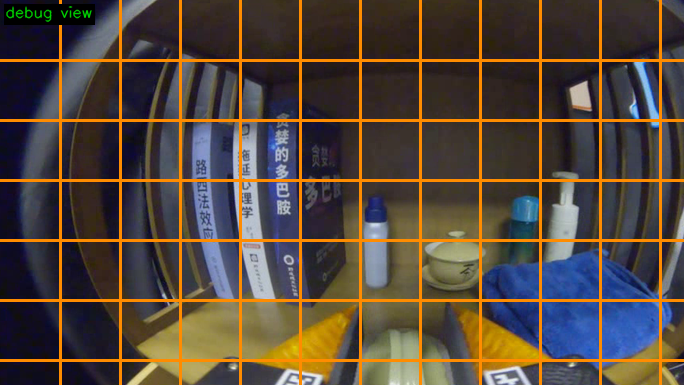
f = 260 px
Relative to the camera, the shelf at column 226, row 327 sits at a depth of 0.242 meters.
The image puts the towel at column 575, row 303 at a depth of 0.136 meters.
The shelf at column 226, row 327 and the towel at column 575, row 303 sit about 0.365 meters from each other.
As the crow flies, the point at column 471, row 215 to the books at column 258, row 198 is 0.322 meters.
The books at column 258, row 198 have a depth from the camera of 0.301 meters.
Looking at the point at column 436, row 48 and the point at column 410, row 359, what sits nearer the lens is the point at column 410, row 359.
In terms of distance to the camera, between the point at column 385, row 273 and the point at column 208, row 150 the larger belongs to the point at column 385, row 273.
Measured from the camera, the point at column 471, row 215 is 0.384 meters away.
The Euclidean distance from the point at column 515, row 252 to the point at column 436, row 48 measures 0.344 meters.
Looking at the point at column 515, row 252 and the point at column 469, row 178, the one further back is the point at column 469, row 178.
